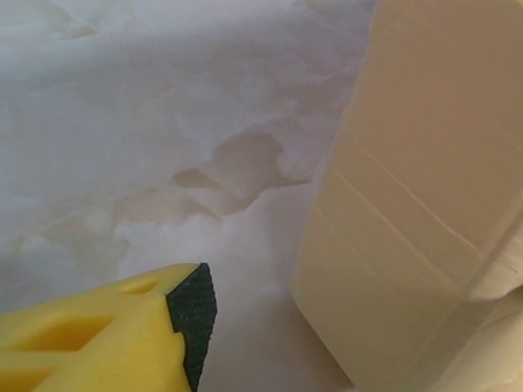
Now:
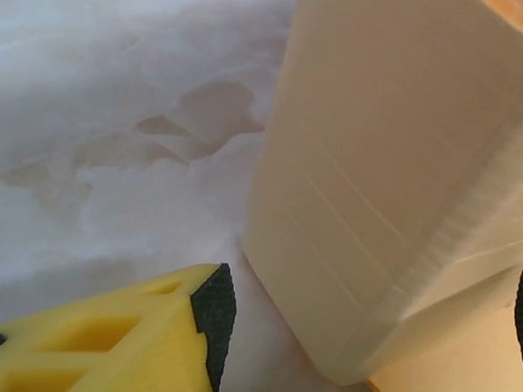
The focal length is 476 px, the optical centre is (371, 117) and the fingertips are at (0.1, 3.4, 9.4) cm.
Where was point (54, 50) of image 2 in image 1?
[92, 95]
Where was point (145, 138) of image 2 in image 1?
[180, 191]
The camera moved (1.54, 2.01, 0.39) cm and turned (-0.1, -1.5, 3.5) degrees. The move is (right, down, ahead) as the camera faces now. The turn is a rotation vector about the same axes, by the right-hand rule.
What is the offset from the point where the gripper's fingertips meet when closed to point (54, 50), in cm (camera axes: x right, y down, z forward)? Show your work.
Match in image 1: (92, 95)
Lens distortion: small
Without the rotation = (92, 95) rotated by (0.1, 1.5, -3.5) degrees = (108, 111)
Disparity in y = 111 − 50 = 61 px
Pixels from centre = 111 − 117 = -6 px
Depth = (focal length × move down − pixels from centre × move ahead) ÷ disparity = (476 × 2.01 − (-6) × 0.39) ÷ 61 = (956.76 − (-2.34)) ÷ 61 = 959.1 ÷ 61 = 15.7 cm
Right of the camera ≈ -10.6 cm
Down from the camera ≈ -2.3 cm
From the fingertips = (right, down, depth) − fingertips = (-10.6, -2.3, 15.7) − (0.1, 3.4, 9.4) = (-10.7, -5.7, 6.3) cm
Between the fingers? no
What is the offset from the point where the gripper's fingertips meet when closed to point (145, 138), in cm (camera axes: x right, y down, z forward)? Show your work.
Match in image 1: (180, 191)
Lens distortion: small
Without the rotation = (180, 191) rotated by (0.1, 1.5, -3.5) degrees = (199, 200)
Disparity in y = 200 − 138 = 62 px
Pixels from centre = 200 − 117 = 83 px
Depth = (focal length × move down − pixels from centre × move ahead) ÷ disparity = (476 × 2.01 − 83 × 0.39) ÷ 62 = (956.76 − 32.37) ÷ 62 = 924.39 ÷ 62 = 14.9 cm
Right of the camera = (x − centre x) × depth ÷ focal length = (145 − 371) × 14.9 ÷ 476 = -7.1 cm
Down from the camera = (y − centre y) × depth ÷ focal length = (138 − 117) × 14.9 ÷ 476 = 0.7 cm
From the fingertips = (right, down, depth) − fingertips = (-7.1, 0.7, 14.9) − (0.1, 3.4, 9.4) = (-7.2, -2.7, 5.5) cm
Between the fingers? no
